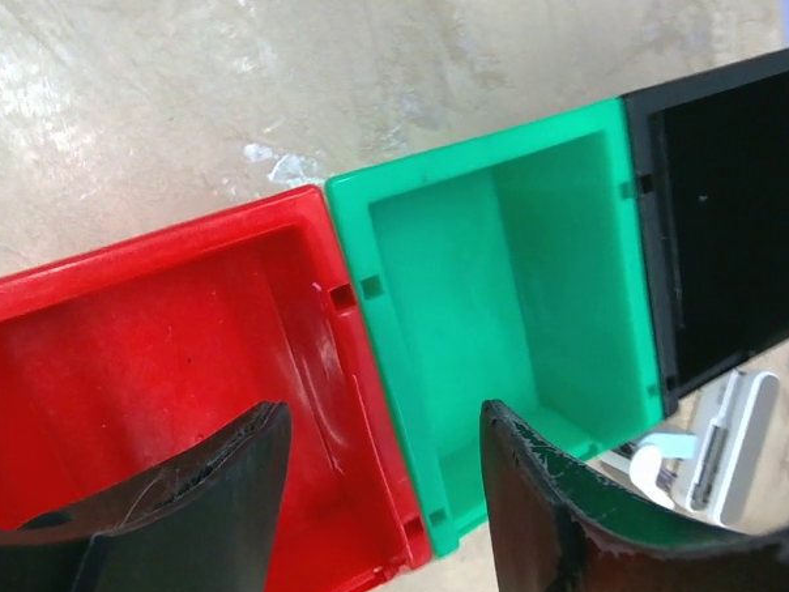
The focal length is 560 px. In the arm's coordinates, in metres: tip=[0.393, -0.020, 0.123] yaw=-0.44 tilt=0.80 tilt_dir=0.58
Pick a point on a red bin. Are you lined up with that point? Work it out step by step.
Red bin: pixel (43, 379)
Going straight down, the gripper lands at: (319, 370)
Offset right in the picture ~ -0.086 m
Offset up in the picture ~ -0.008 m
Picture right, in the arm's axes = (cos(yaw), sin(yaw)) = (cos(-0.44), sin(-0.44)) = (0.905, -0.426)
Picture up, in the arm's axes = (-sin(yaw), cos(yaw)) = (0.426, 0.905)
Move = offset right * picture right + offset up * picture up = -0.086 * (0.905, -0.426) + (-0.008) * (0.426, 0.905) = (-0.081, 0.029) m
Goal = tip + move = (0.393, -0.020) + (-0.081, 0.029) = (0.312, 0.009) m
Distance to move = sqrt((-0.081)**2 + 0.029**2) = 0.086 m
Lined up (within 0.02 m)? 0.086 >= 0.02, so no
